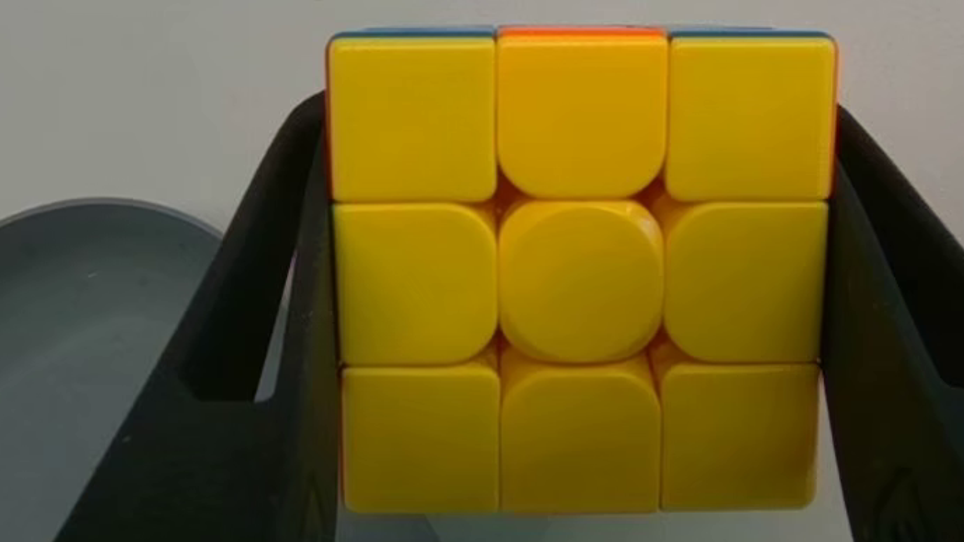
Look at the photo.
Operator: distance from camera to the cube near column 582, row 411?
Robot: 114 mm
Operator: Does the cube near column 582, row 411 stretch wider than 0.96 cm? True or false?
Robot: True
